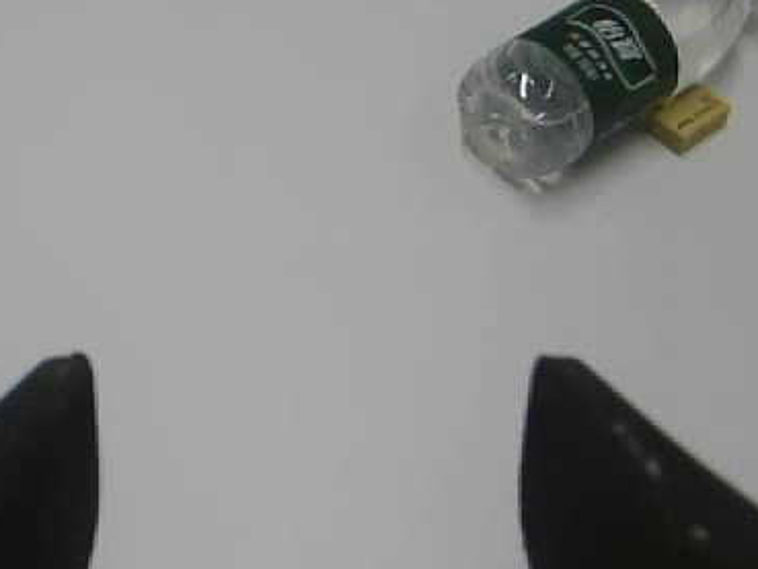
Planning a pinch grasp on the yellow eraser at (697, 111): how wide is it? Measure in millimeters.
It measures about 22 mm.
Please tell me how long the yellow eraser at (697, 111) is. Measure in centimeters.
around 3.5 cm
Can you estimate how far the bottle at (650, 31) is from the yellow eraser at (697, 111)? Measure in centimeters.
Roughly 5.0 cm.
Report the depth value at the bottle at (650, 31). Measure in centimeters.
About 42.8 cm from the camera.
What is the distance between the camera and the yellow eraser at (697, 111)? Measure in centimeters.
Somewhere near 45.1 cm.
